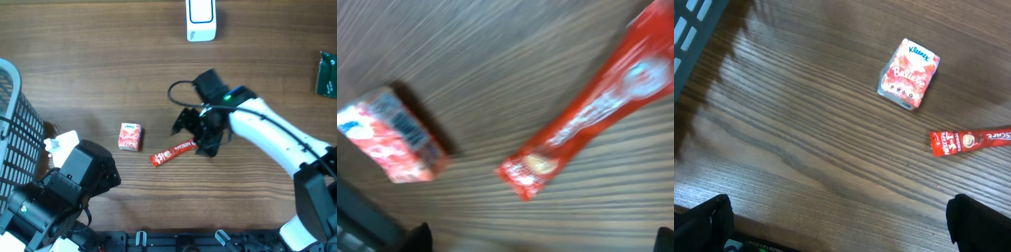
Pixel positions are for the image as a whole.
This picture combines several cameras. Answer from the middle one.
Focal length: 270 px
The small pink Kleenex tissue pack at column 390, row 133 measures 7 centimeters across.
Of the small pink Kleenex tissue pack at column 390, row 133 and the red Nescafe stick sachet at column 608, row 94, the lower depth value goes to the red Nescafe stick sachet.
